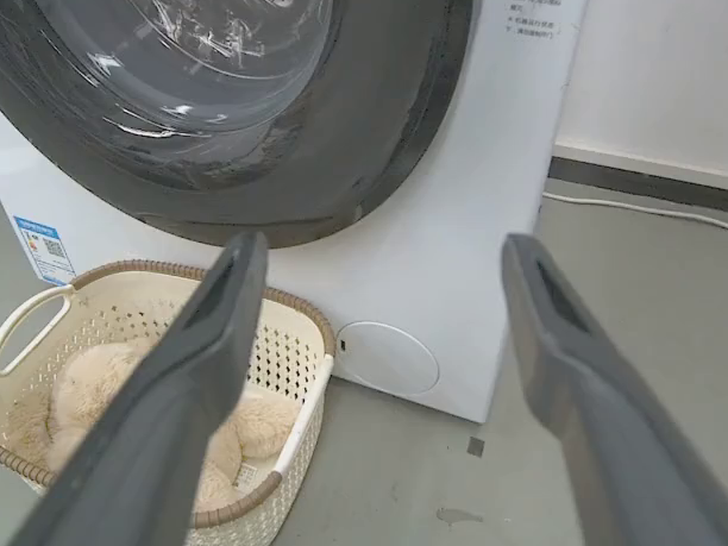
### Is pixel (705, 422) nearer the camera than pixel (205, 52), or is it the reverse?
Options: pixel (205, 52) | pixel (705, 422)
pixel (205, 52)

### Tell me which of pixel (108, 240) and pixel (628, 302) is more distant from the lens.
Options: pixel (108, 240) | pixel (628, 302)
pixel (628, 302)

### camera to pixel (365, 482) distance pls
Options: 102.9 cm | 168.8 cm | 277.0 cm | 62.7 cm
62.7 cm

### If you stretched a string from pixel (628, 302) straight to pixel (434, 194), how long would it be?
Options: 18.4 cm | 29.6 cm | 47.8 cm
47.8 cm

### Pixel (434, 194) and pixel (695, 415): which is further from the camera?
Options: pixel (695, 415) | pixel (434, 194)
pixel (695, 415)

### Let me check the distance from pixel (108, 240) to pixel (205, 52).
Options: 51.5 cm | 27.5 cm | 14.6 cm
27.5 cm

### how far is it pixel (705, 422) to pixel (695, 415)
1.3 cm.

